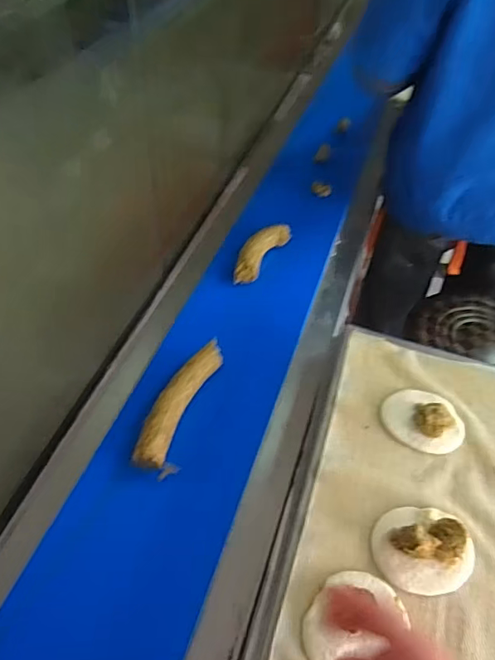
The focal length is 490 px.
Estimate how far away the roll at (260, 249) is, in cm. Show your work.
Edge pixels: (284, 224), (234, 283)
Real size ≈ 14.1 cm
Size in the image = √((284 - 234)² + (283 - 224)²) = 77 px
Depth = focal length × real size / size in the image = 490 × 14.1 / 77 = 89.7 cm
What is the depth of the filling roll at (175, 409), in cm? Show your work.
Edge pixels: (217, 341), (160, 478)
Real size ≈ 20.3 cm
Size in the image = √((217 - 160)² + (478 - 341)²) = 148 px
Depth = focal length × real size / size in the image = 490 × 20.3 / 148 = 67.2 cm
